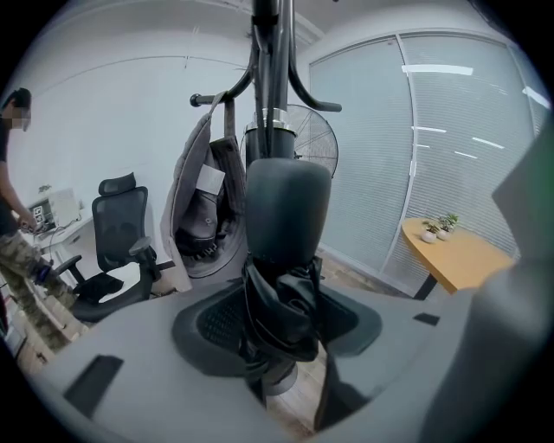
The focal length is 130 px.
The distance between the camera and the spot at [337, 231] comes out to 142.2 cm.
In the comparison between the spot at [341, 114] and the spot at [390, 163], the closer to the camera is the spot at [390, 163].
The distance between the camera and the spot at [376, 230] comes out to 106.3 cm.
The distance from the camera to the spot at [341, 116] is 101.4 cm.
